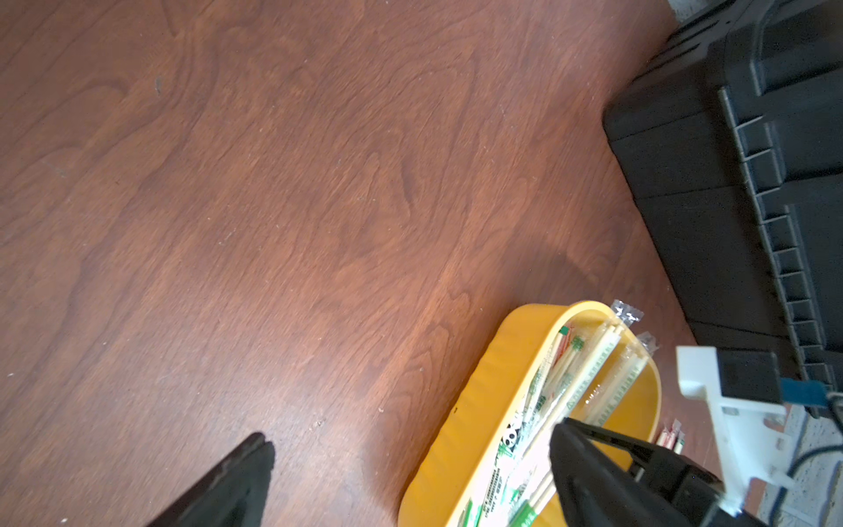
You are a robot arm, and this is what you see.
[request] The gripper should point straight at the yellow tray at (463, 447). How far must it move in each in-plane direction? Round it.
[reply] 0.03 m to the right; 0.11 m down
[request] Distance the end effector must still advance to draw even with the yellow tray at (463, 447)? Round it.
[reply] 0.07 m
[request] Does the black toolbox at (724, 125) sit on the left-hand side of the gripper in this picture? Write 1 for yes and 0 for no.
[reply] 0
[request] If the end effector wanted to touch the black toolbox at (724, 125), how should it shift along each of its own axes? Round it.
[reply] 0.23 m to the right; 0.08 m up; 0.18 m forward
